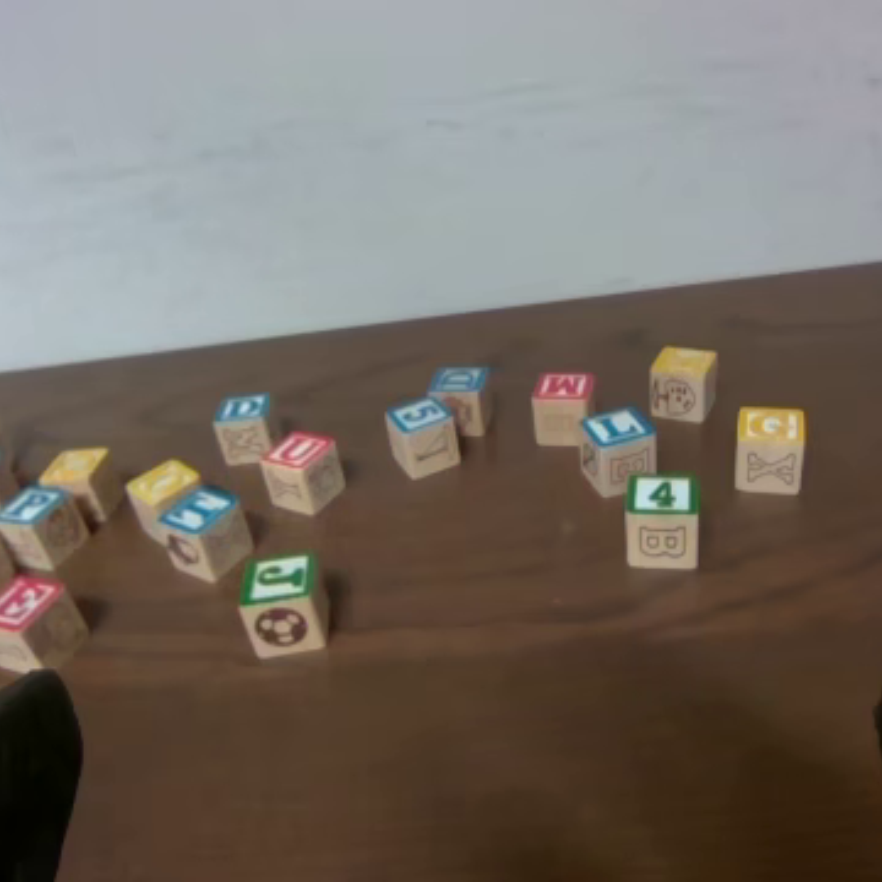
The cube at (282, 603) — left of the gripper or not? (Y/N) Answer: Y
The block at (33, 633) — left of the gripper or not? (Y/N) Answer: Y
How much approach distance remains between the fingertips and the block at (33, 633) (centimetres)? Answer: 19.4 cm
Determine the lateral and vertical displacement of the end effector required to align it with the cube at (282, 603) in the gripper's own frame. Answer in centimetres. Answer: 7.2 cm left; 12.4 cm down
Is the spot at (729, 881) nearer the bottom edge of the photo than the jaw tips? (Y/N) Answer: Y
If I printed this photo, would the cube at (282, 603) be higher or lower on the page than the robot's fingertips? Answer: higher
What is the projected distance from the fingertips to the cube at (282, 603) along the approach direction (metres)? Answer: 0.193 m
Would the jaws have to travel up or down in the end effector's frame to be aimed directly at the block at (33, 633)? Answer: down
